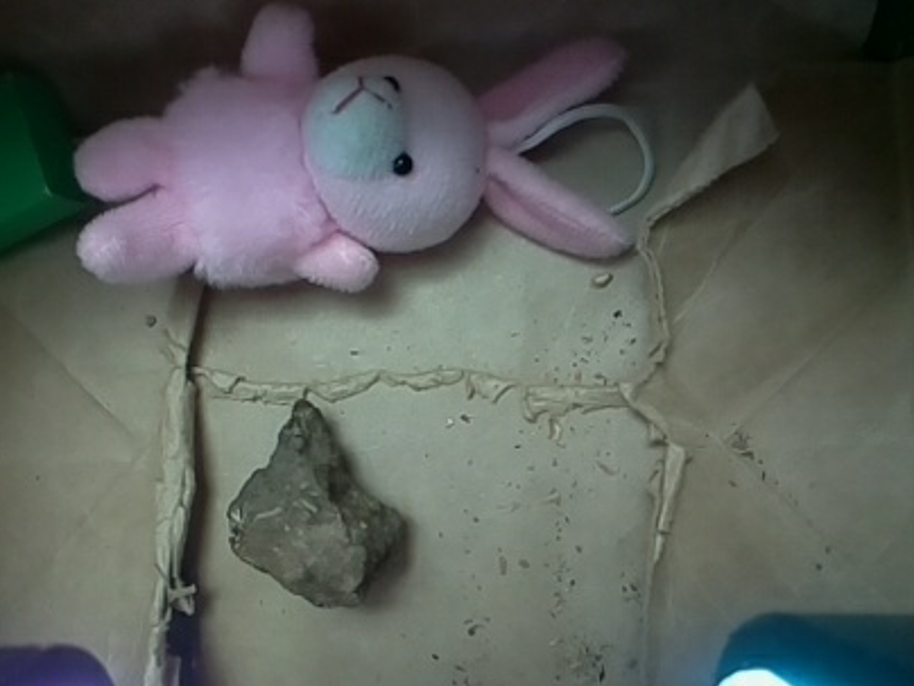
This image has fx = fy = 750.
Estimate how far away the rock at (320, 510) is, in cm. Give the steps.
Actual span ≈ 3.1 cm
Opposite edges: (260, 471), (387, 554)
Apparent span = sqrt((387 - 260)^2 + (554 - 471)^2) = 152 px
Depth = focal length * actual span / apparent span = 750 * 3.1 / 152 = 15.3 cm
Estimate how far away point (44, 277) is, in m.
0.18
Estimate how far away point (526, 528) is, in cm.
16.9
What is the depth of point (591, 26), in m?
0.15
